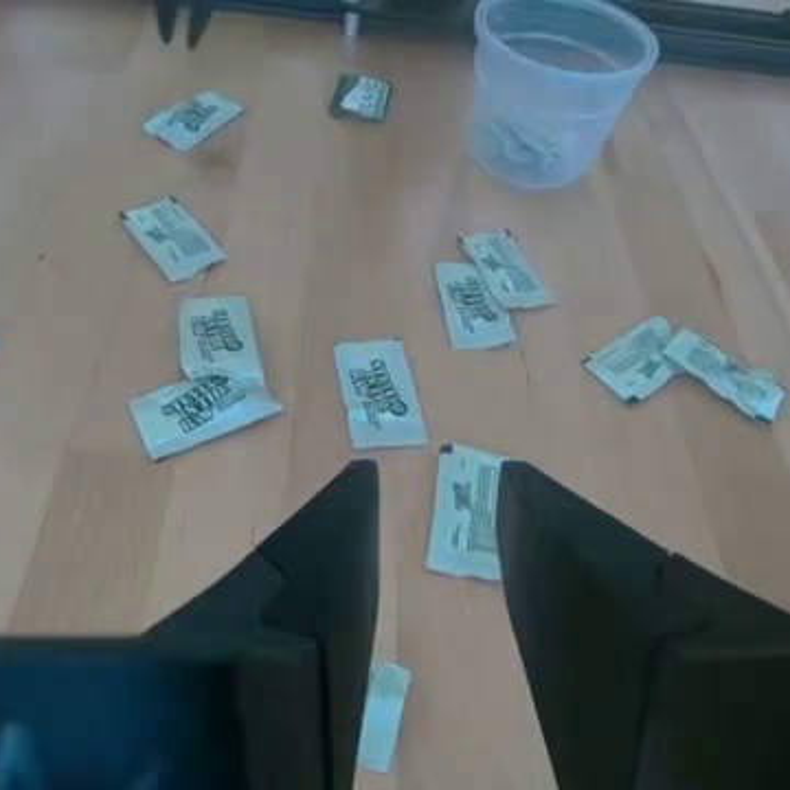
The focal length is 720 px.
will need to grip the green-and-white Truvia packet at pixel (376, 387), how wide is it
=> 3.4 cm
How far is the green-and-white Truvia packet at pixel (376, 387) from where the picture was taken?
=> 34.1 cm
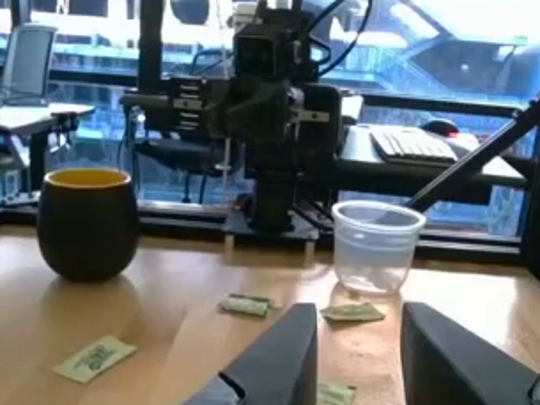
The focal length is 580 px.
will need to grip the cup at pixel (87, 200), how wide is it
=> 10.0 cm
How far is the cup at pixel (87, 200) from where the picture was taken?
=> 57.0 cm
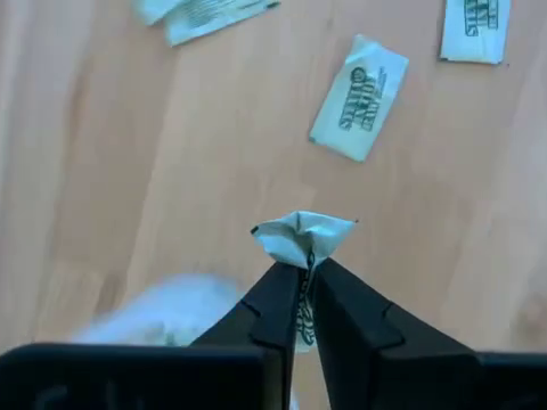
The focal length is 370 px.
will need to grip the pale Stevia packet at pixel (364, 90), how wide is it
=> 3.5 cm
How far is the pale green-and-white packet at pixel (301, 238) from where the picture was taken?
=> 11.6 cm
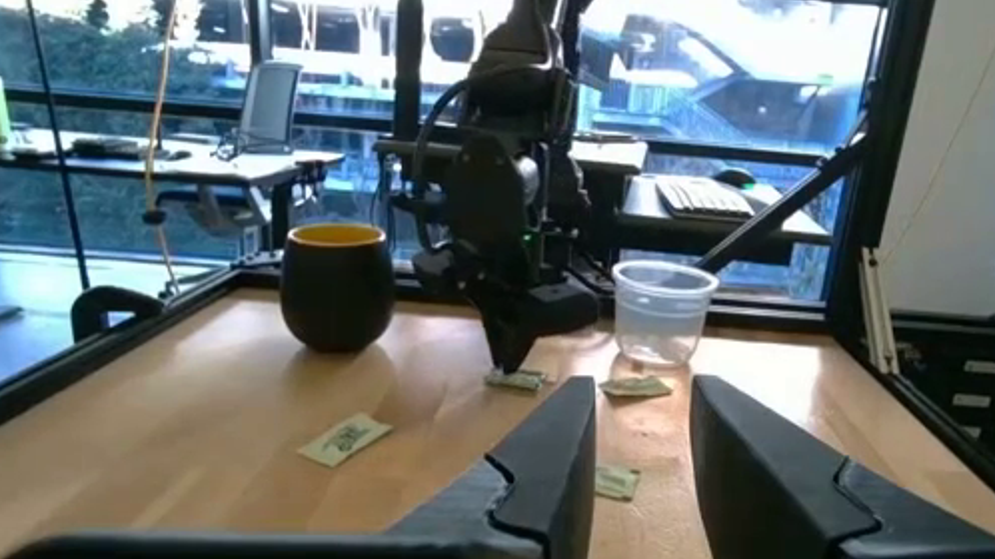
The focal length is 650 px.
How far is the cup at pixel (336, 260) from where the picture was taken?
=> 57.0 cm
